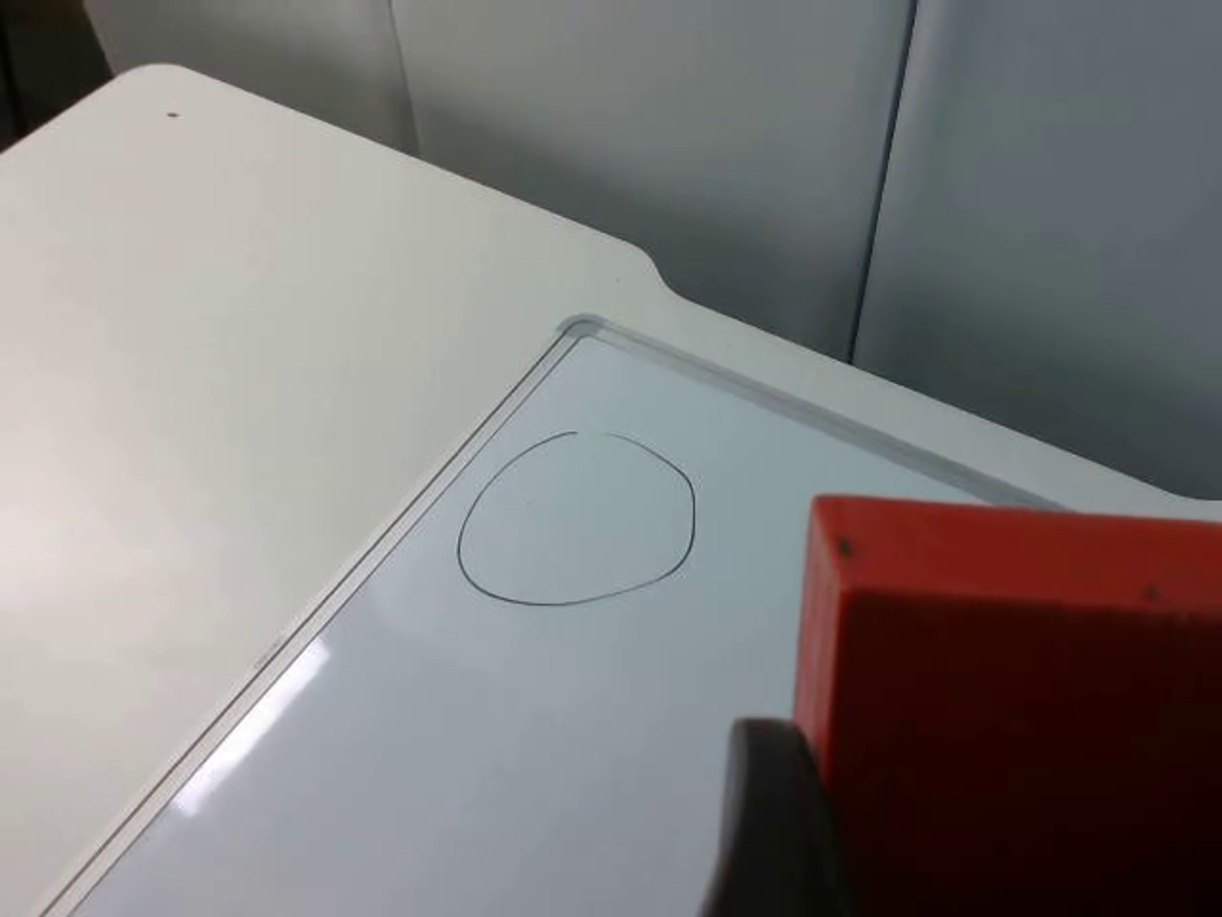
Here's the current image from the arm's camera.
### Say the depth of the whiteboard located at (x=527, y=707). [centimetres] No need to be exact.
58 cm

